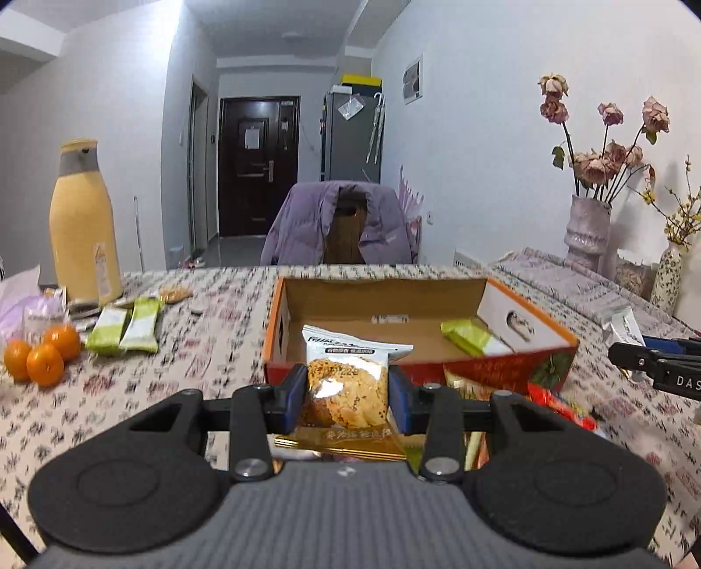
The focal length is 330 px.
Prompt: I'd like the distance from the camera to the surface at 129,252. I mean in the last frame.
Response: Around 2.39 m

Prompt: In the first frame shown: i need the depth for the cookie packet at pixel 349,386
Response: Around 0.13 m

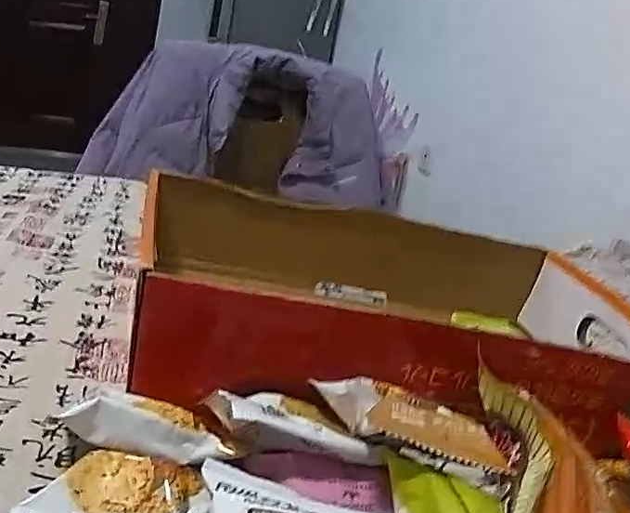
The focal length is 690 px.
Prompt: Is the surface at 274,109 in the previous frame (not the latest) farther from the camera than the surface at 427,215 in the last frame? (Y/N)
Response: Y

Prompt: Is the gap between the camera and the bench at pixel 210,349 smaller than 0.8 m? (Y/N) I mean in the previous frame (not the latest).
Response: Y

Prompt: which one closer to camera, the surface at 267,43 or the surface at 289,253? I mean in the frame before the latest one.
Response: The surface at 289,253

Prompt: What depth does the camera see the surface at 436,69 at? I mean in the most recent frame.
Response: Around 2.16 m

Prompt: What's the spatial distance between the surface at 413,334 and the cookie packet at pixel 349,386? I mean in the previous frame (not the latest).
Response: Around 0.34 m

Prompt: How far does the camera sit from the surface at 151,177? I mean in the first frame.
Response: Around 2.24 m

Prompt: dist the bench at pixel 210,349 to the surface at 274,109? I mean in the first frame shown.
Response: Around 4.70 m

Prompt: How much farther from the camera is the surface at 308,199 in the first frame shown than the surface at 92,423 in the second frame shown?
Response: 1.03 m

